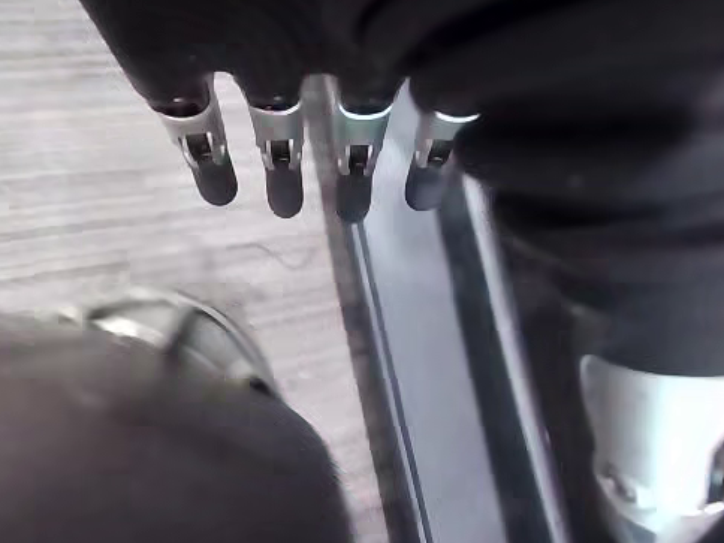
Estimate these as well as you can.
Looking at this photo, what's the depth of the spot at pixel x=91, y=406 in mm? Roughly is fine. Answer: 113 millimeters
What's the camera's distance to the spot at pixel x=102, y=419 in mm? Roughly is fine. Answer: 111 millimeters
how far apart the spot at pixel x=358, y=42 and the spot at pixel x=597, y=244
I need it in mm. Roughly is fine. Answer: 46 millimeters
Which one is deeper in the image, the spot at pixel x=86, y=281 or the spot at pixel x=597, y=244? Answer: the spot at pixel x=86, y=281
